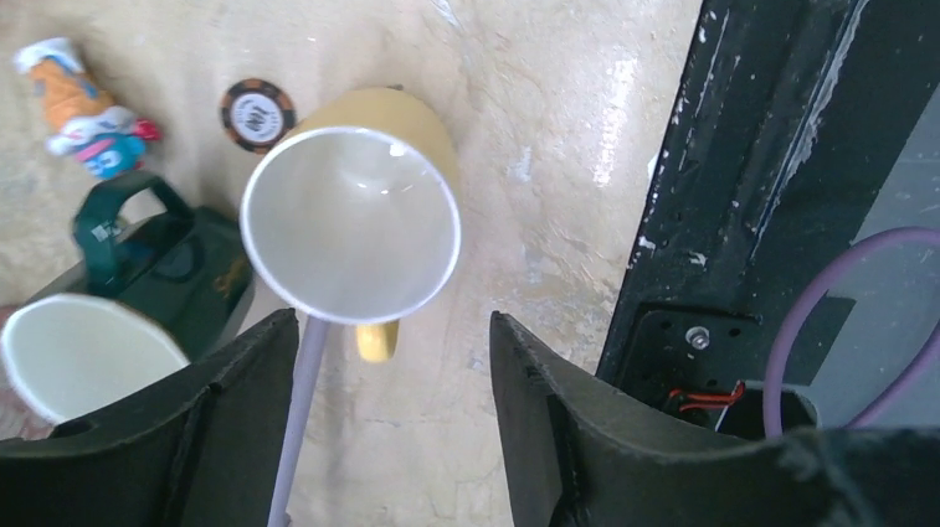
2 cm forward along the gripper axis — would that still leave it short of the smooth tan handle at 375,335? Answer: Yep
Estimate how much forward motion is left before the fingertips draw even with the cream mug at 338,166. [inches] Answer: 5.6 in
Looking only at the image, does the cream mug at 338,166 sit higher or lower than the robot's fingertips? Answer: Higher
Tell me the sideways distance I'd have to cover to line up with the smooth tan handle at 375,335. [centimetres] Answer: 1.2 cm to the left
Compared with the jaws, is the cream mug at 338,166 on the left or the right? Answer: Left
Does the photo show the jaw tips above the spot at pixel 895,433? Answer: Yep
